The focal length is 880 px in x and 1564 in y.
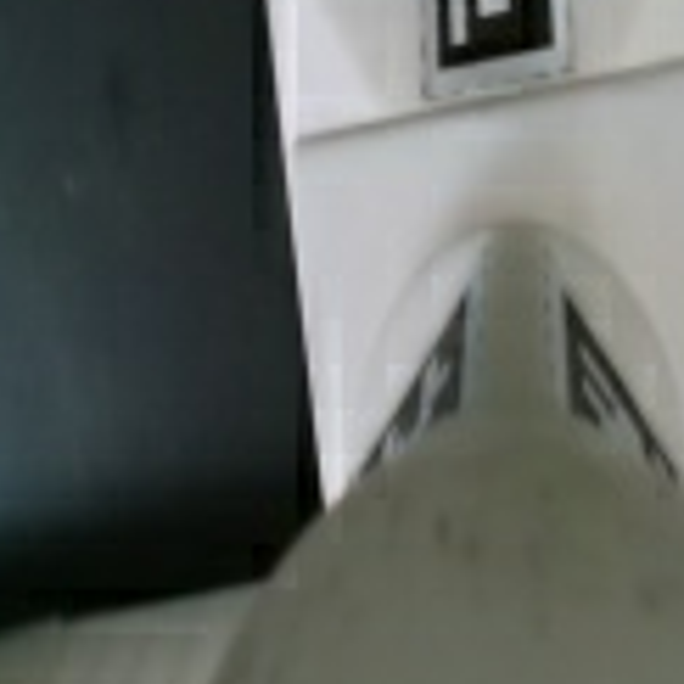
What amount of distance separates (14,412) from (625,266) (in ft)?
0.467

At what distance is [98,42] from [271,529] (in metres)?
0.070

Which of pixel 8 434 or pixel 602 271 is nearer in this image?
pixel 602 271

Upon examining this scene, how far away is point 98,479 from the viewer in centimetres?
20.8

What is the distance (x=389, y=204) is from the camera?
0.121 m

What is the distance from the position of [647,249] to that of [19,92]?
13.2cm

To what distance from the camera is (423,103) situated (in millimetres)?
158

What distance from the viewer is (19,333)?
0.202 metres

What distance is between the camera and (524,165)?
0.117 meters

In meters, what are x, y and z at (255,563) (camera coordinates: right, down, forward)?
(-0.020, 0.029, 0.208)

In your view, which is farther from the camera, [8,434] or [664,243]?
[8,434]

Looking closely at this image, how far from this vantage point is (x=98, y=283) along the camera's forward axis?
19.8 centimetres

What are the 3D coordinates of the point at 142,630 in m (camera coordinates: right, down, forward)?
(-0.045, 0.037, 0.206)

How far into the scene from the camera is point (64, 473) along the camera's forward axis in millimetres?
208

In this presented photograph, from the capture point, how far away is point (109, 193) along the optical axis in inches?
7.61

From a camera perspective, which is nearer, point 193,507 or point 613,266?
point 613,266

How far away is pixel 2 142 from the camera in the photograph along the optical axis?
0.194 metres

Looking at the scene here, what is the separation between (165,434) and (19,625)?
0.152 ft

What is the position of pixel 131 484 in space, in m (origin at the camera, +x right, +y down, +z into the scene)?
(-0.047, 0.018, 0.207)

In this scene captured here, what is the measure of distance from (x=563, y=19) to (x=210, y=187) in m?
0.077

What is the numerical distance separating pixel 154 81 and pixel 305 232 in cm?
7.5
